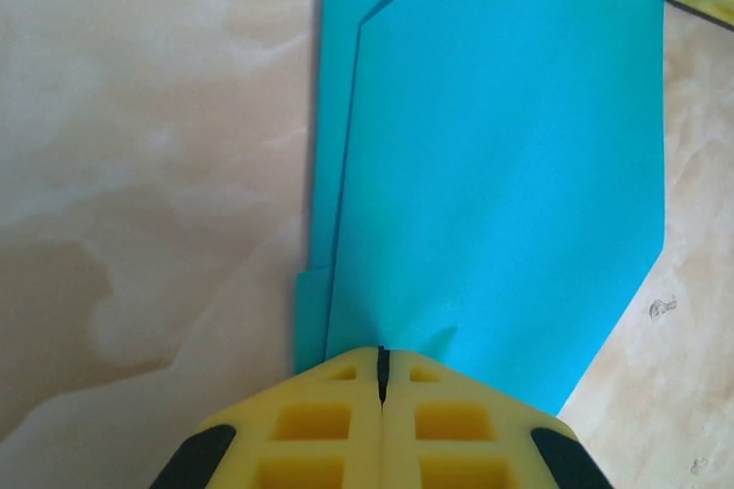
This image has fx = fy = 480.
How far must the end effector travel sideways and vertically to aim directly at the teal paper near (x=487, y=230) in m? Digits only. Count right and up as positive.
0.023, 0.021

How far forward, along the gripper's axis, is the teal paper near (x=487, y=230) from the tips of the jaws in m? Digits only.
0.022

